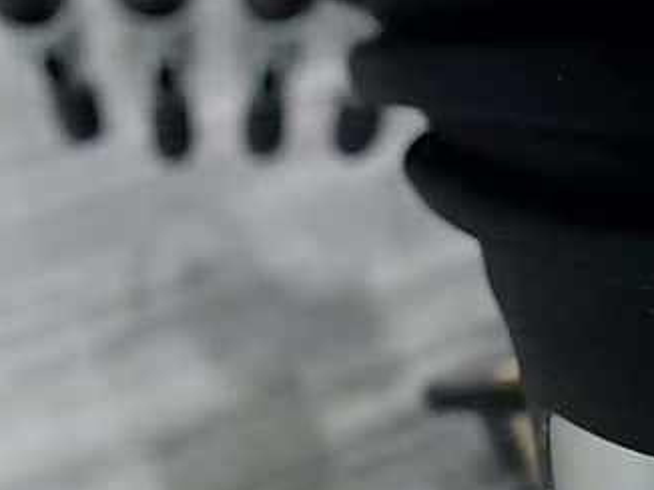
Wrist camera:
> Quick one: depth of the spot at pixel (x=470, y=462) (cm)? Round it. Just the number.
56
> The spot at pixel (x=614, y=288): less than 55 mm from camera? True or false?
false
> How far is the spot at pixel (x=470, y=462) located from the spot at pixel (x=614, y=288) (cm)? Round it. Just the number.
51
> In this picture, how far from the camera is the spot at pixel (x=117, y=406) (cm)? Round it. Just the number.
51
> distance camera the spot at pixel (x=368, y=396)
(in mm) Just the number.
560
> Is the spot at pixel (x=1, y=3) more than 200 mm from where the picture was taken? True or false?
false
